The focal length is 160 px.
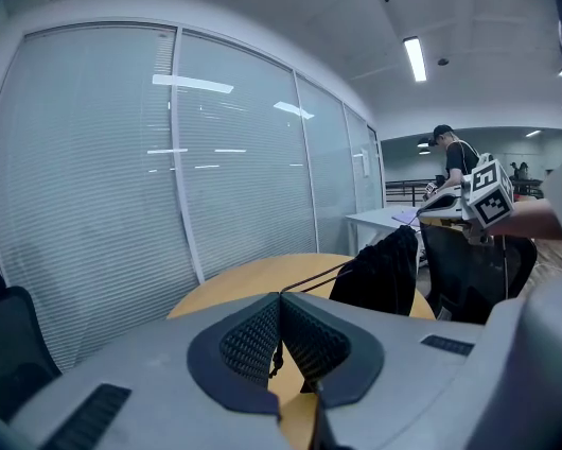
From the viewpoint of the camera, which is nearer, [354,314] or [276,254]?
[354,314]

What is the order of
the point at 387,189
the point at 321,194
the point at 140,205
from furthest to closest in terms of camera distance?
the point at 387,189 → the point at 321,194 → the point at 140,205

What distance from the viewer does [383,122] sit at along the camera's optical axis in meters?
3.179

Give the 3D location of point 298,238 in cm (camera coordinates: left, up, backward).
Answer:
(-15.1, -11.5, -137.6)

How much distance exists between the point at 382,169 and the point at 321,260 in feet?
12.583

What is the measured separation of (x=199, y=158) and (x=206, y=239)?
0.447m

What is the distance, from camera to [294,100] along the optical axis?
123.4 cm

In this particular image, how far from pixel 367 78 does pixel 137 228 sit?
4.083 meters

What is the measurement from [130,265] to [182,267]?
263mm

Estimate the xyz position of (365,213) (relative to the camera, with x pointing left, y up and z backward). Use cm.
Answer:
(-111.3, 13.7, -198.4)

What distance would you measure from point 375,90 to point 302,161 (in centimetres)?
353.2

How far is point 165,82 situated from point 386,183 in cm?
507.0

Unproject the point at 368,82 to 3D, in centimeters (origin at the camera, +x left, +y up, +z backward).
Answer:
(-184.9, 290.1, -235.9)

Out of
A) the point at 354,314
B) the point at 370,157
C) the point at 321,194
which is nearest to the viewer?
the point at 354,314

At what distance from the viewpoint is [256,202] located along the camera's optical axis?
3.434 ft

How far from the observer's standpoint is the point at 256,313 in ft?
0.271

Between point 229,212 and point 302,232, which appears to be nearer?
point 229,212

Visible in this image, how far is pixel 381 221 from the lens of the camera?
1.518m

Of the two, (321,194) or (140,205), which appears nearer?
(140,205)

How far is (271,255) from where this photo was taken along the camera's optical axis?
1.179m

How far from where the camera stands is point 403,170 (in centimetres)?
368.5

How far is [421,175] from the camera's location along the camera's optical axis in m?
3.430

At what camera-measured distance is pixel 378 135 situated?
11.238 ft
